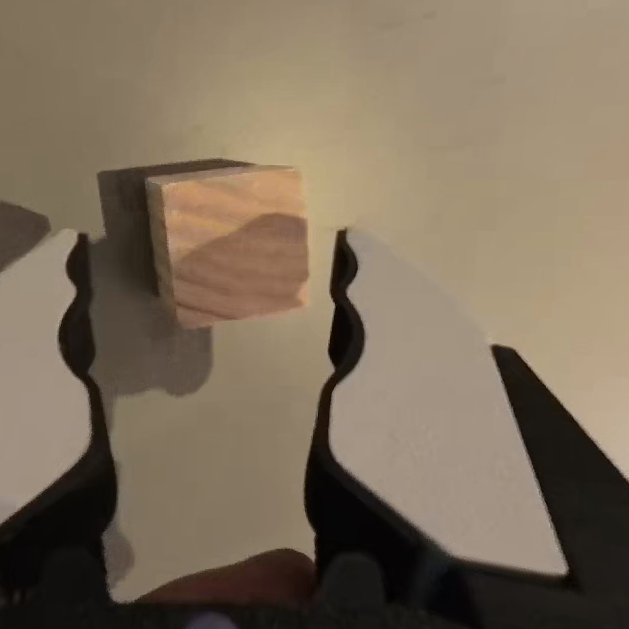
How far does the point at (453,104) lie from the point of view of this shot in cm?
20.0cm.
What is the depth value of the point at (591,6) in cm?
21.1cm.
What depth would a depth sensor at the camera report for the point at (502,446) in cm?
8.1cm.
Is the camera closer to the point at (550,465) than to the point at (479,291)? Reply YES or NO.
YES.
Out of the point at (607,2) and the point at (11,220), which is closer in?
The point at (11,220).
